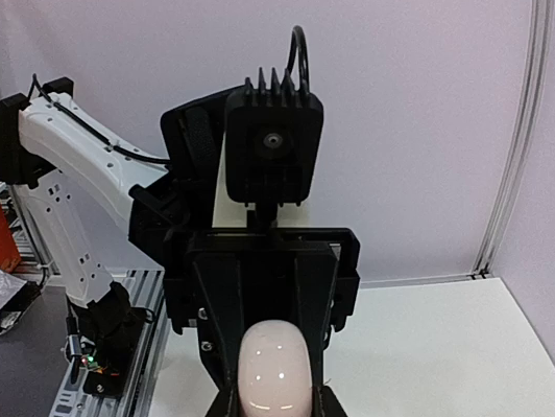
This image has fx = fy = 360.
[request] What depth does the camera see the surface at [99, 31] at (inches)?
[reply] 19.2 in
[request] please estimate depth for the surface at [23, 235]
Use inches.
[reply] 31.1 in
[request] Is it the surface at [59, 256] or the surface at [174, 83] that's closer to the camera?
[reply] the surface at [59, 256]
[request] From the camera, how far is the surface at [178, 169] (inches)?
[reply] 10.1 in
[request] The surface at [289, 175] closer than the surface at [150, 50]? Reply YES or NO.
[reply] YES
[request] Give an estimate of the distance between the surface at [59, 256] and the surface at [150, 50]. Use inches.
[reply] 13.6 in
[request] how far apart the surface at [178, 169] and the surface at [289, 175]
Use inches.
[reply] 5.5 in
